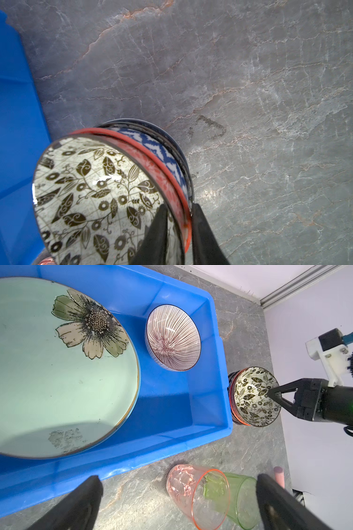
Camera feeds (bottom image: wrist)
What's the camera depth reading for the pale green flower plate located at [33, 366] in inches? Round it. Reply in plain English.

Depth: 7 inches.

distance from camera to the spot at [119, 326] in inches? Round it. Reply in plain English.

The camera is 9 inches from the spot at [119, 326].

Farther one, the spot at [74, 518] or the spot at [309, 302]? Reply in plain English.

Looks like the spot at [309, 302].

What is the depth value of the spot at [121, 267] in inches? Round it. Reply in plain English.

Depth: 8 inches.

What depth would a depth sensor at the camera report for the spot at [125, 404] in inches? Round it. Reply in plain English.

The spot at [125, 404] sits about 9 inches away.

what depth is the spot at [330, 480] at
Report lengths in inches. Round it. Reply in plain English.

The spot at [330, 480] sits about 21 inches away.

Can you tell how far the spot at [273, 435] is from the camera in inches? Round it. Reply in plain English.

22 inches.

